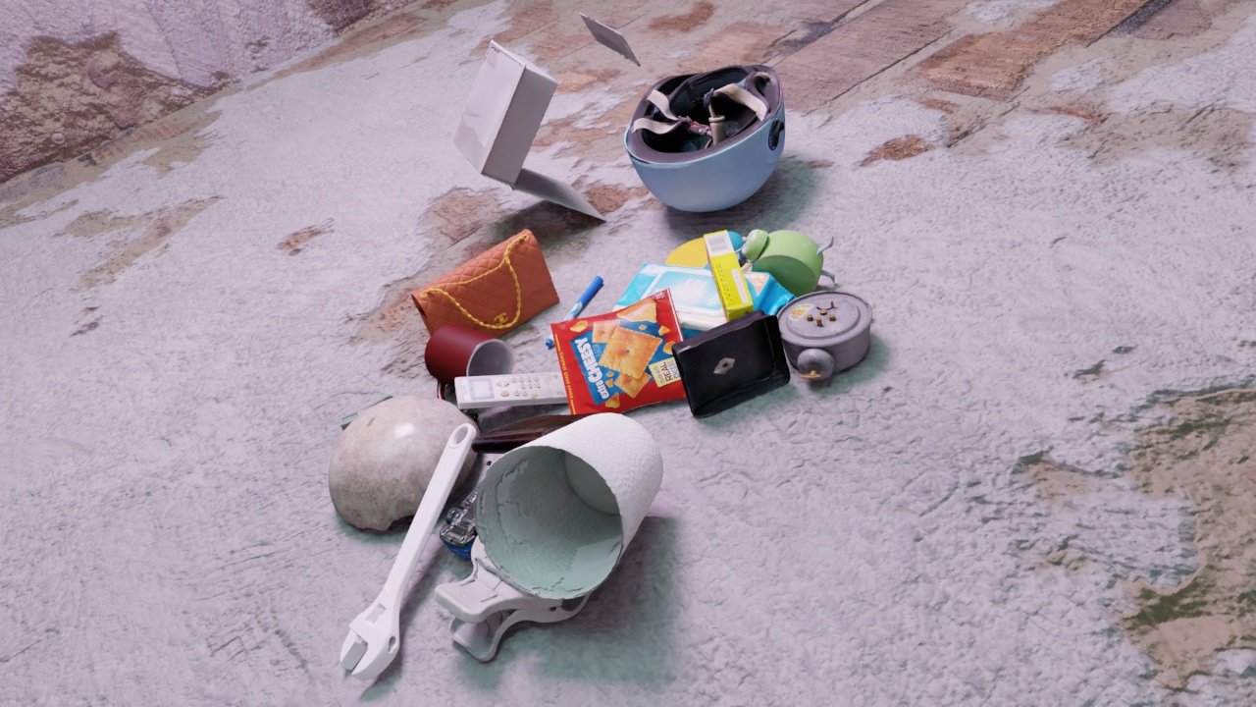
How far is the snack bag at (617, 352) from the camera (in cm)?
101.2
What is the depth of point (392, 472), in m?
0.95
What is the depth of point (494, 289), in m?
1.14
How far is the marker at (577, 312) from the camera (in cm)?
117.9
